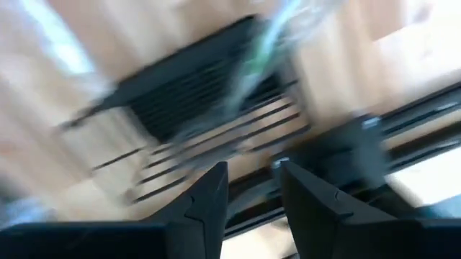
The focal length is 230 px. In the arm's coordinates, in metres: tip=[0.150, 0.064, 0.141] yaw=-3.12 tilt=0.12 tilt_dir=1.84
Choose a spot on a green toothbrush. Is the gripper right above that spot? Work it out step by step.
Green toothbrush: pixel (259, 50)
Going straight down, the gripper lands at: (241, 82)
Error right in the image ≈ 0.017 m
Error up in the image ≈ 0.031 m
Image right, in the arm's axes = (cos(yaw), sin(yaw)) = (cos(-3.12), sin(-3.12)) = (-1.000, -0.022)
Image up, in the arm's axes = (-sin(yaw), cos(yaw)) = (0.022, -1.000)
Move = error right × image right + error up × image up = 0.017 × (-1.000, -0.022) + 0.031 × (0.022, -1.000) = (-0.016, -0.031) m
Goal = tip + move = (0.150, 0.064) + (-0.016, -0.031) = (0.134, 0.033) m
Length of the move = √((-0.016)² + (-0.031)²) = 0.035 m
Lined up (within 0.02 m)? 0.035 ≥ 0.02, so no
